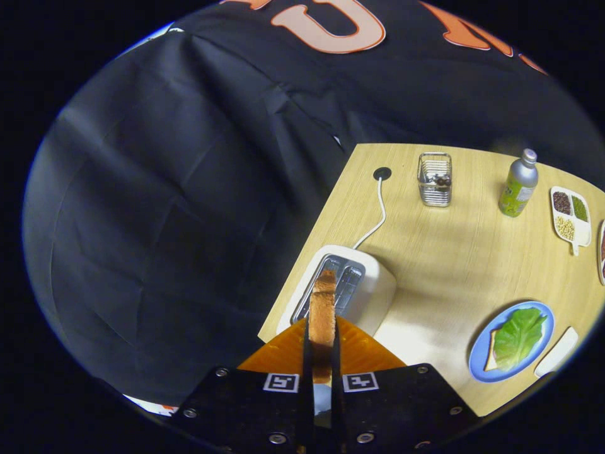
Is the gap between the camera and the toaster near (354, 293) smaller than 50 cm? Answer yes or no. Yes.
The browned bread slice near (324, 309) is it farther from camera than pixel (401, 211)? Answer yes or no. No.
Distance to pixel (425, 108) exceeds distance to pixel (295, 308) by how much? 14.1 cm.
